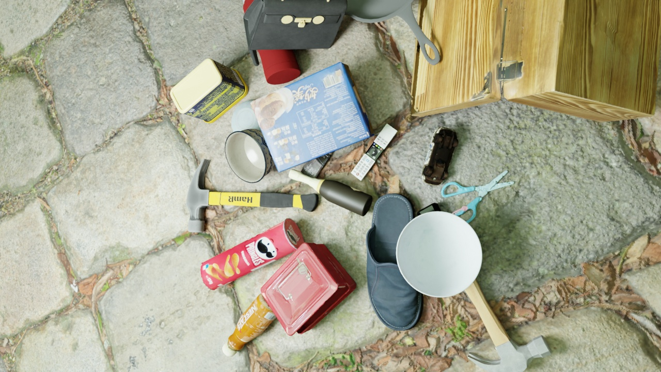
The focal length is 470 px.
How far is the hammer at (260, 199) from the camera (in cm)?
105.6
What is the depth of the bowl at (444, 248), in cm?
83.4
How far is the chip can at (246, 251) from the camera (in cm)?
102.2
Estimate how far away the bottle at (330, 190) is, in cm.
97.4
